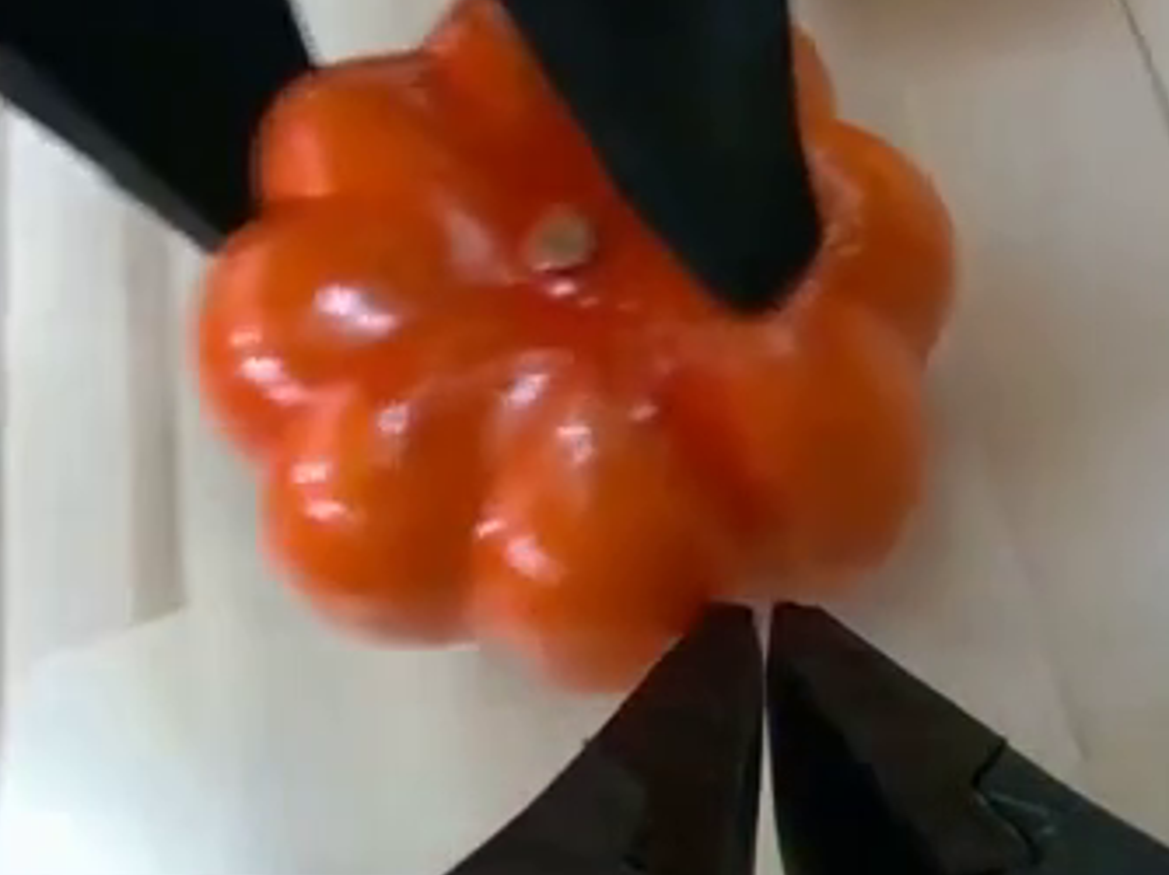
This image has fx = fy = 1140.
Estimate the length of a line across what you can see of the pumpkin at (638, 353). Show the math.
True size ≈ 7.0 cm
Edges: (206, 292), (920, 393)
Apparent size = √((920 - 206)² + (393 - 292)²) = 721 px
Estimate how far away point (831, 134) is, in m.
0.116
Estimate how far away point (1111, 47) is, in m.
0.151
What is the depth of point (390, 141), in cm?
10.6
